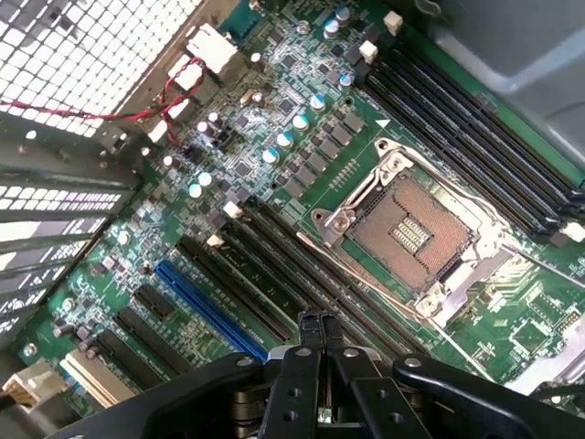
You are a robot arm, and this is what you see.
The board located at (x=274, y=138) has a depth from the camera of 21.7 centimeters.
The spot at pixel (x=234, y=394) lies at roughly 9.6 centimeters from the camera.
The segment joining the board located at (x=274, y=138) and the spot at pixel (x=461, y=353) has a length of 16.9 centimeters.
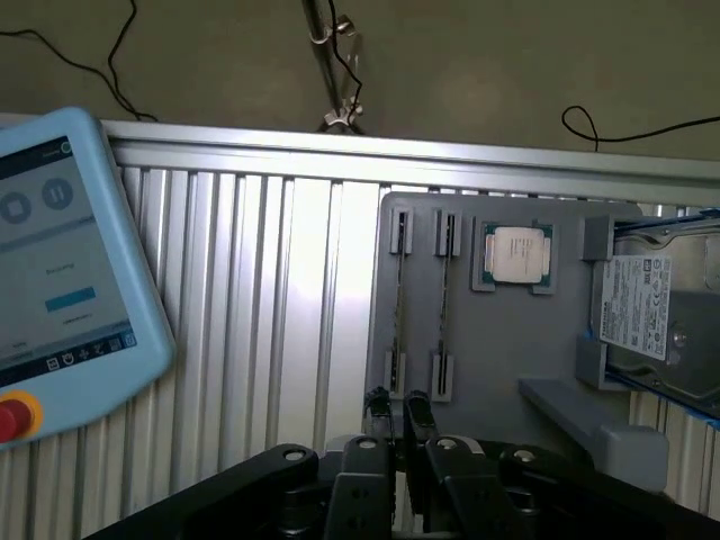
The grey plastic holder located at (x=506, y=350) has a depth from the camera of 34.7 centimeters.
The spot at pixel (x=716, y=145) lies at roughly 117.9 centimeters from the camera.
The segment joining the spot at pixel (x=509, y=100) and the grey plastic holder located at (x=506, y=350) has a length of 103.6 centimeters.
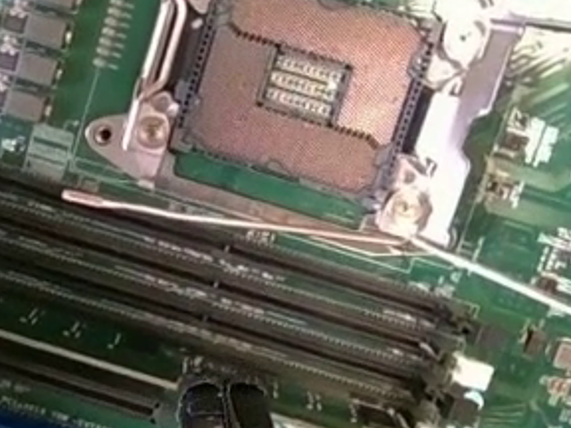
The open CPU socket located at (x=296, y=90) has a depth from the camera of 20.9 centimeters.
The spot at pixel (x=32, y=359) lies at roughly 20.5 centimeters from the camera.
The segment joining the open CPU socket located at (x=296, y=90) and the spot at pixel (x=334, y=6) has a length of 2.3 centimeters.
